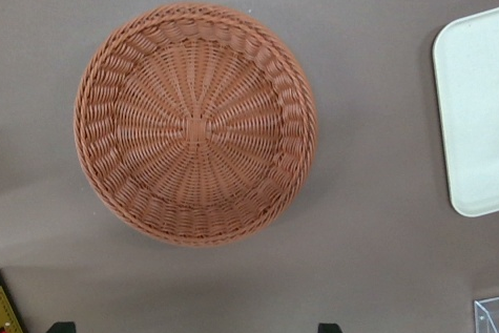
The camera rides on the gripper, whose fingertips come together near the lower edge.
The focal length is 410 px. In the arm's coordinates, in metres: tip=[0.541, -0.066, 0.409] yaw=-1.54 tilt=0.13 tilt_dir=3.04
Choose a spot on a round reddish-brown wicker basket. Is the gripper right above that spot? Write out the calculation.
Round reddish-brown wicker basket: pixel (196, 115)
Where the gripper would land: (224, 152)
Offset right in the picture ≈ -0.035 m
Offset up in the picture ≈ 0.049 m
Picture right, in the arm's axes = (cos(yaw), sin(yaw)) = (cos(-1.54), sin(-1.54)) = (0.031, -1.000)
Picture up, in the arm's axes = (-sin(yaw), cos(yaw)) = (1.000, 0.031)
Move = offset right × picture right + offset up × picture up = -0.035 × (0.031, -1.000) + 0.049 × (1.000, 0.031) = (0.048, 0.037) m
Goal = tip + move = (0.541, -0.066) + (0.048, 0.037) = (0.589, -0.029) m
Distance to move = √(0.048² + 0.037²) = 0.061 m
Lined up (within 0.02 m)? 0.061 ≥ 0.02, so no
